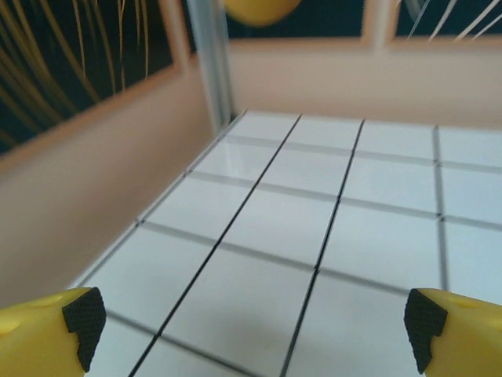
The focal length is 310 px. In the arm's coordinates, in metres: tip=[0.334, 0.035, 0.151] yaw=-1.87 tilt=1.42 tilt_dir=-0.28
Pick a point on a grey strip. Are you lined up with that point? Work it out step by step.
Grey strip: pixel (339, 275)
Spot straight below the gripper: below the image
Gap right in the image: about 0.063 m
Gap up in the image: about 0.119 m
Image right, in the arm's axes = (cos(yaw), sin(yaw)) = (cos(-1.87), sin(-1.87)) = (-0.295, -0.956)
Image up, in the arm's axes = (-sin(yaw), cos(yaw)) = (0.956, -0.295)
Move = gap right * image right + gap up * image up = 0.063 * (-0.295, -0.956) + 0.119 * (0.956, -0.295) = (0.095, -0.095) m
Target = tip + move = (0.334, 0.035) + (0.095, -0.095) = (0.429, -0.060) m
Length of the move = sqrt(0.095^2 + (-0.095)^2) = 0.134 m
Lined up (within 0.02 m)? 0.134 >= 0.02, so no
